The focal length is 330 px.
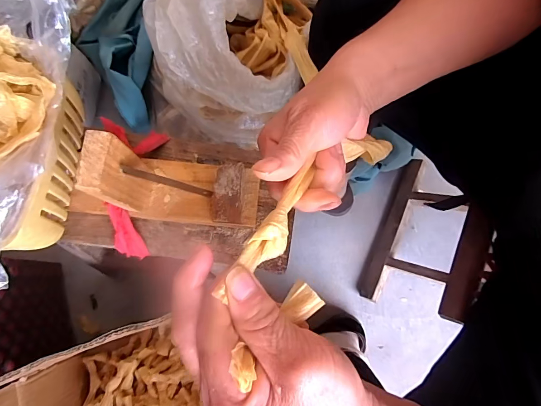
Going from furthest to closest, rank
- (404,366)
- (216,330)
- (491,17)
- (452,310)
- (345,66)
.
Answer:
(404,366), (452,310), (491,17), (345,66), (216,330)

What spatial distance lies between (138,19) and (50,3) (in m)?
0.533

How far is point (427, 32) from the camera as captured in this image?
26.7cm

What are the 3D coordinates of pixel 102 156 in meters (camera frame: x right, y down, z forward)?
(-0.116, -0.032, 0.217)

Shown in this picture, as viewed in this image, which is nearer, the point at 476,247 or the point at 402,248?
the point at 476,247

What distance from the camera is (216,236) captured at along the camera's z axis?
33.1cm

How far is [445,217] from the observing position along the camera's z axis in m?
0.728

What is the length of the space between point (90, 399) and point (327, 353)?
0.572 meters

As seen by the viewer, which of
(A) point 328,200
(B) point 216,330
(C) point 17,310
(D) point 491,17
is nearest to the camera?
(B) point 216,330

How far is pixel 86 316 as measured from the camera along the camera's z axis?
613 millimetres

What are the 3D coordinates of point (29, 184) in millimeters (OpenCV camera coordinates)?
(-174, -14, 223)

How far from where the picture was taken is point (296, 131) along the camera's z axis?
0.216 m

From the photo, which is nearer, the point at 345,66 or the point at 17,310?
the point at 345,66

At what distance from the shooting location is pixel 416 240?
724mm

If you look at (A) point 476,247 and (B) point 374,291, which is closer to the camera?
(A) point 476,247

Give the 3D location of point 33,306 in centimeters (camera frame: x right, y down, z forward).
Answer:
(-39.0, 17.0, 50.9)

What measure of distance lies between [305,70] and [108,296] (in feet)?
1.835

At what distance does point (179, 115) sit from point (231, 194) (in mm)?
373

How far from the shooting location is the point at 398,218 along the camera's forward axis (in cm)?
69.9

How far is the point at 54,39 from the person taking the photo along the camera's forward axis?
0.814ft

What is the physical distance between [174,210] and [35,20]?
18.7 centimetres

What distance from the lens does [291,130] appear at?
8.58 inches

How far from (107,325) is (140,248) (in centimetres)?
39.6
